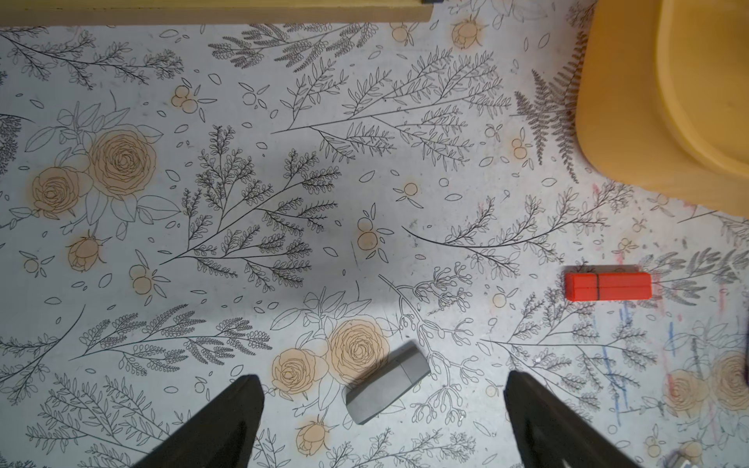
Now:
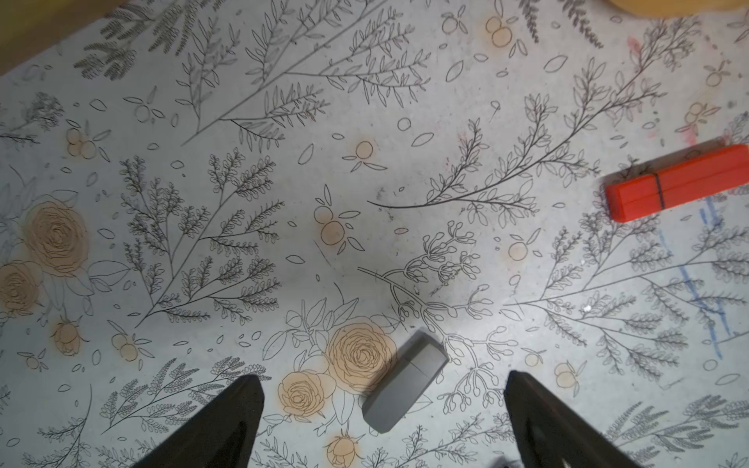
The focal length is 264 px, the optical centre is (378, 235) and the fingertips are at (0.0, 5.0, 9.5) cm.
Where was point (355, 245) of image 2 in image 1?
[382, 256]
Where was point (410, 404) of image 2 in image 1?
[387, 405]
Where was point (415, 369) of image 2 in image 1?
[402, 372]
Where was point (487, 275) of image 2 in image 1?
[473, 312]
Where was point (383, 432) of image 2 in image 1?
[356, 426]
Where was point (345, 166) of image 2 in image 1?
[393, 195]
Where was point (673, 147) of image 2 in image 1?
[609, 261]
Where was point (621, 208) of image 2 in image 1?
[573, 290]
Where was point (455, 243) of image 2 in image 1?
[457, 280]
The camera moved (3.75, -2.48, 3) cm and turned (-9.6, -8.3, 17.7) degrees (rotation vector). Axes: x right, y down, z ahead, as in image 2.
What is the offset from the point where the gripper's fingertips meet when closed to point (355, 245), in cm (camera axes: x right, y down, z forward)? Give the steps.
Same point in image 1: (382, 256)
Lens distortion: small
Corrected for the turn = (382, 256) rotated by (9.6, 8.3, -17.7) degrees = (420, 204)
Disparity in x = 420 - 355 = 65 px
Pixels from centre = 420 - 378 = 42 px
Depth = (focal length × move right - pixels from centre × move ahead) / disparity = (264 × 3.75 - 42 × 3) / 65 = (990 - 126) / 65 = 864 / 65 = 13.3 cm
Right of the camera = (x - centre x) × depth / focal length = (355 - 378) × 13.3 / 264 = -1.2 cm
Down from the camera = (y - centre y) × depth / focal length = (245 - 235) × 13.3 / 264 = 0.5 cm
From the fingertips = (right, down, depth) - fingertips = (-1.2, 0.5, 13.3) - (0.0, 5.0, 9.5) = (-1.2, -4.5, 3.8) cm
Between the fingers? no
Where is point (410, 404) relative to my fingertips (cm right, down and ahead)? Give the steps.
Same point in image 1: (387, 405)
Lens distortion: small
Corrected for the turn = (387, 405) rotated by (9.6, 8.3, -17.7) degrees = (465, 337)
Disparity in y = 337 - 404 = -67 px
Pixels from centre = 337 - 235 = 102 px
Depth = (focal length × move down - pixels from centre × move ahead) / disparity = (264 × (-2.48) - 102 × 3) / (-67) = (-654.72 - 306) / (-67) = -960.72 / (-67) = 14.3 cm
Right of the camera ≈ 1.7 cm
Down from the camera ≈ 8.6 cm
From the fingertips = (right, down, depth) - fingertips = (1.7, 8.6, 14.3) - (0.0, 5.0, 9.5) = (1.7, 3.6, 4.8) cm
Between the fingers? no
